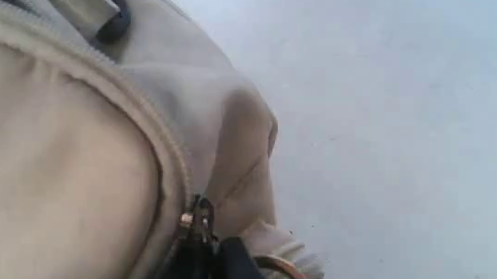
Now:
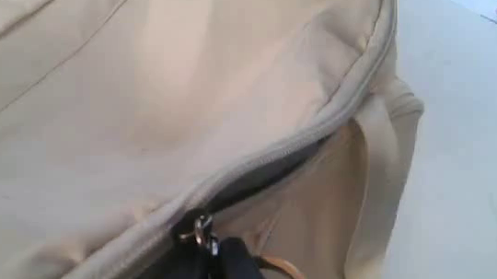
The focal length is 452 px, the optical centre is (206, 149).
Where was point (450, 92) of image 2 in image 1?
[418, 98]
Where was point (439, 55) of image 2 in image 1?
[402, 35]
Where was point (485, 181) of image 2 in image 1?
[472, 253]
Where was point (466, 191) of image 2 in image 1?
out of view
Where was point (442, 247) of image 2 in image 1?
out of view
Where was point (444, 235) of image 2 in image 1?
out of view
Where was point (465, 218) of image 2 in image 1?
out of view
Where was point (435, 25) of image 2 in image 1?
out of view
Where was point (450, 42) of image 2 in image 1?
[418, 9]
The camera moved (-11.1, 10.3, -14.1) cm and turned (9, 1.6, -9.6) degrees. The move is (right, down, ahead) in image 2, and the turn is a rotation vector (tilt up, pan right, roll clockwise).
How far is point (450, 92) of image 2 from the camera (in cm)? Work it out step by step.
In image 1: (418, 98)
Lens distortion: small
With the camera's turn undone = (418, 98) rotated by (-9, -1.6, 9.6) degrees = (403, 204)
Parallax in y = 204 - 92 = 112 px
Pixels from centre = 204 - 149 = 55 px
Depth = (focal length · move down - pixels from centre · move ahead) / parallax = (452 · 10.3 - 55 · (-14.1)) / 112 = (4655.6 - (-775.5)) / 112 = 5431.1 / 112 = 48.5 cm
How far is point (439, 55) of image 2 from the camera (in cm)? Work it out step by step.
In image 1: (402, 35)
Lens distortion: small
With the camera's turn undone = (402, 35) rotated by (-9, -1.6, 9.6) degrees = (393, 141)
Parallax in y = 141 - 55 = 86 px
Pixels from centre = 141 - 149 = -8 px
Depth = (focal length · move down - pixels from centre · move ahead) / parallax = (452 · 10.3 - (-8) · (-14.1)) / 86 = (4655.6 - 112.8) / 86 = 4542.8 / 86 = 52.8 cm
